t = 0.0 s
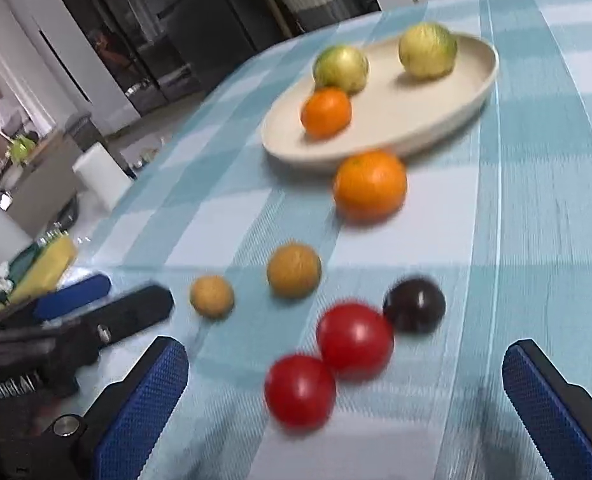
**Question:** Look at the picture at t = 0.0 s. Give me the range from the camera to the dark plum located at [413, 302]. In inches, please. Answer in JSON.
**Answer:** {"estimate_in": 5.7}

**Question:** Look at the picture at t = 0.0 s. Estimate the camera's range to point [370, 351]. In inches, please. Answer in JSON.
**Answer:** {"estimate_in": 5.4}

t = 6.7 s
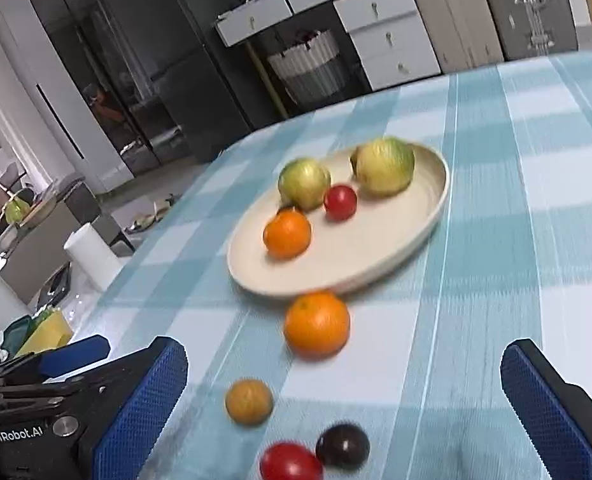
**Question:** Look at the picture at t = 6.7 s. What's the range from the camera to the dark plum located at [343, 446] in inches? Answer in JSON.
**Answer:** {"estimate_in": 6.3}

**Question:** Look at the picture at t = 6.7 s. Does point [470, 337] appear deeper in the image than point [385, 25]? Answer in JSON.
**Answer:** {"estimate": false}

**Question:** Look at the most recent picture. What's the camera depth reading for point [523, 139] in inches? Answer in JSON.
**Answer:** {"estimate_in": 12.1}

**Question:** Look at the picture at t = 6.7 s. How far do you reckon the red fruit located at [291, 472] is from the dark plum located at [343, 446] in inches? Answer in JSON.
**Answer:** {"estimate_in": 1.1}

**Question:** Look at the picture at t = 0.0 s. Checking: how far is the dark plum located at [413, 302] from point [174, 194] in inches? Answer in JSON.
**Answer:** {"estimate_in": 11.9}

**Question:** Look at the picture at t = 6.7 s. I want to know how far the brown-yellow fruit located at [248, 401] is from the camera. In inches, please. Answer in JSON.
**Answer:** {"estimate_in": 8.2}

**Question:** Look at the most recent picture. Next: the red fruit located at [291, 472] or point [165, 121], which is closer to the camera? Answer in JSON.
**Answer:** {"estimate": "red fruit located at [291, 472]"}

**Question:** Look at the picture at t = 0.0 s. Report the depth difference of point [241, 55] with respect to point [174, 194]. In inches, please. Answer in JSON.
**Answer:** {"estimate_in": 63.6}

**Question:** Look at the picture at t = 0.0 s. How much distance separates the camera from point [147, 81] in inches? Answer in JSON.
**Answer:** {"estimate_in": 101.2}

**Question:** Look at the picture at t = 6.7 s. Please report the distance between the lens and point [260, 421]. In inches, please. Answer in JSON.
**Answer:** {"estimate_in": 8.3}

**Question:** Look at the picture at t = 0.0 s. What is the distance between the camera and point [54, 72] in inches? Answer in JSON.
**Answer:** {"estimate_in": 106.8}

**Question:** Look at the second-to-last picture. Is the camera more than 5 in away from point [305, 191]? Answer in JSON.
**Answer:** {"estimate": true}

